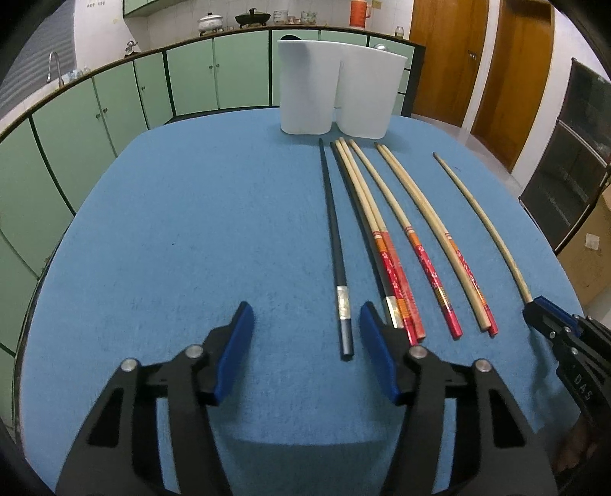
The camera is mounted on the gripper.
please estimate depth for the red-handled chopsticks at [397, 260]
Measure in mm. Answer: 147
Looking at this photo, what's the depth of the surface at [483, 197] in mm? Answer: 217
Distance of the surface at [222, 363] from the lens in mm? Answer: 72
How far is the surface at [187, 360] to the black chopstick at [336, 244] in mm? Answer: 114
camera to the black chopstick at [336, 244] distance pls
Measure in mm. Answer: 155
From where the camera is, is the surface at [247, 86] the more distant one compared to the surface at [187, 360]? Answer: Yes.
Depth order question: does the surface at [471, 129] come after the surface at [225, 348] going away from the camera? Answer: Yes.
Quick check: how far is the surface at [483, 197] from the red-handled chopsticks at [397, 260] in mm? Answer: 181
